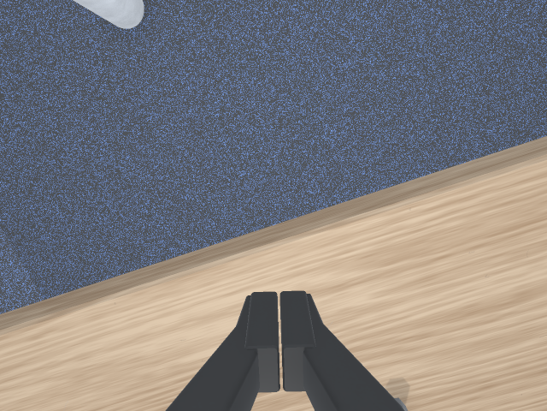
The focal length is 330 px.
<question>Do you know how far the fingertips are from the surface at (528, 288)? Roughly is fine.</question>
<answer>140 mm</answer>
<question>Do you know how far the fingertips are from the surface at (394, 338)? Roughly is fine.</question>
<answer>93 mm</answer>
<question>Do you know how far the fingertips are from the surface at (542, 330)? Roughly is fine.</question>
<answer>157 mm</answer>
